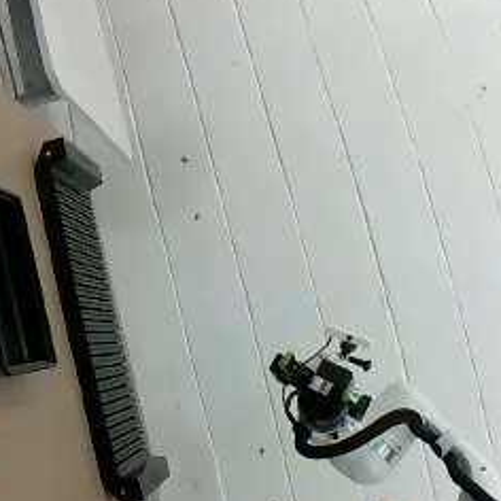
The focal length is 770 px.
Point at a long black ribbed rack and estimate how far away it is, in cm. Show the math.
Position in the image: (64, 173)
Opposite edges: (57, 139), (140, 499)
Size in pixels = √((140 − 57)² + (499 − 139)²) = 369 px
Actual size ≈ 46.7 cm
Depth = focal length × actual size / size in pixels = 770 × 46.7 / 369 = 97.4 cm
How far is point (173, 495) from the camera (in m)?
2.118
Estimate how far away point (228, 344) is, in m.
2.115
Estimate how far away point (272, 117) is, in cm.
213.7
